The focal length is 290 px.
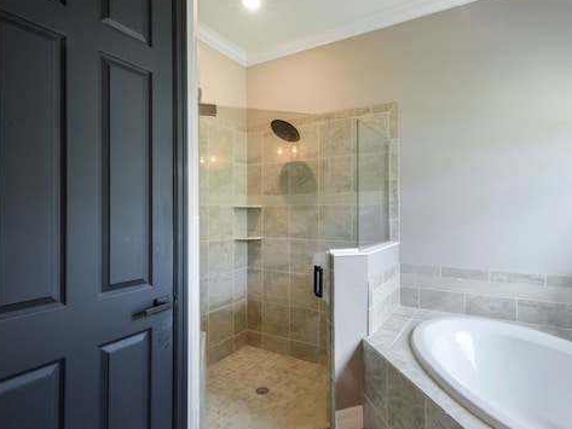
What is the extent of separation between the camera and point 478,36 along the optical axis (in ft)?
6.35

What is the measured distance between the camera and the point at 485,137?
6.22 feet

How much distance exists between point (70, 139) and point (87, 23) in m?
0.42

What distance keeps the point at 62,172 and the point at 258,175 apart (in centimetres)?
177

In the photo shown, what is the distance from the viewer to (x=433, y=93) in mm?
2091

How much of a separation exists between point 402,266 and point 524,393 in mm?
1022

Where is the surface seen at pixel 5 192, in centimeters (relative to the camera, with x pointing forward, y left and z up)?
(93, 79, 6)

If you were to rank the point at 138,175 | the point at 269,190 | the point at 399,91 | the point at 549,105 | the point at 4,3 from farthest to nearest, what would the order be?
the point at 269,190 > the point at 399,91 > the point at 549,105 > the point at 138,175 > the point at 4,3

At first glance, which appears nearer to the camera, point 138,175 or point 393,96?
point 138,175

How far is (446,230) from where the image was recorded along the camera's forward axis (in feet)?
6.65

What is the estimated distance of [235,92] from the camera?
293 centimetres

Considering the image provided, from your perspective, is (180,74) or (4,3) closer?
(4,3)

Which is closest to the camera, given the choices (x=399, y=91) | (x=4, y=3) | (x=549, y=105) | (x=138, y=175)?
(x=4, y=3)

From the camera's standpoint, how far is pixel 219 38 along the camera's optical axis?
2691mm

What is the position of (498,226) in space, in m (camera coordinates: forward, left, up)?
(1.85, -1.46, -0.08)

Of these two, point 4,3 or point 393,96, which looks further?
point 393,96

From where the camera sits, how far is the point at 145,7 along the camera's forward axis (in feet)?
4.22

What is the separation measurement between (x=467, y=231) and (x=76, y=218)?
2.18m

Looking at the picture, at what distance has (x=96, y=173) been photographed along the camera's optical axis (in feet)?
3.64

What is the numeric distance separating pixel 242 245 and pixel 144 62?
179cm

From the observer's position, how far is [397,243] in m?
2.20

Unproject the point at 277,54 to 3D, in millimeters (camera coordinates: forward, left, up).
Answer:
(2828, 58, 1501)

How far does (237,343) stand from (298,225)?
124 centimetres
